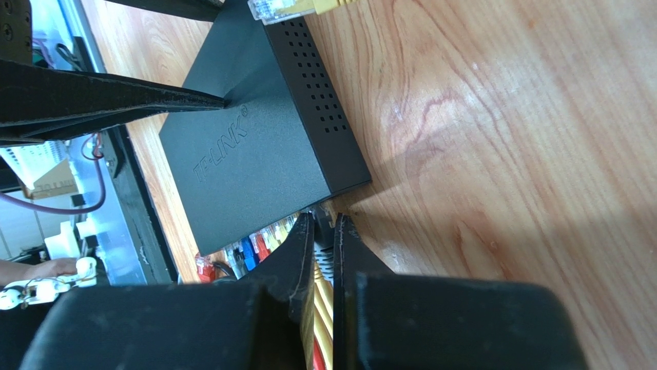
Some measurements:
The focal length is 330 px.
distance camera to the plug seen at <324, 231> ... 4.7 in.
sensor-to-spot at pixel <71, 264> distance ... 35.4 in.
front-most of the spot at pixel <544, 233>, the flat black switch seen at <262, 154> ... The spot at pixel <544, 233>.
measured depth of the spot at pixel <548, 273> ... 3.9 in.
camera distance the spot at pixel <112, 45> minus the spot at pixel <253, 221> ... 8.1 in.
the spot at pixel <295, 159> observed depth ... 5.4 in.
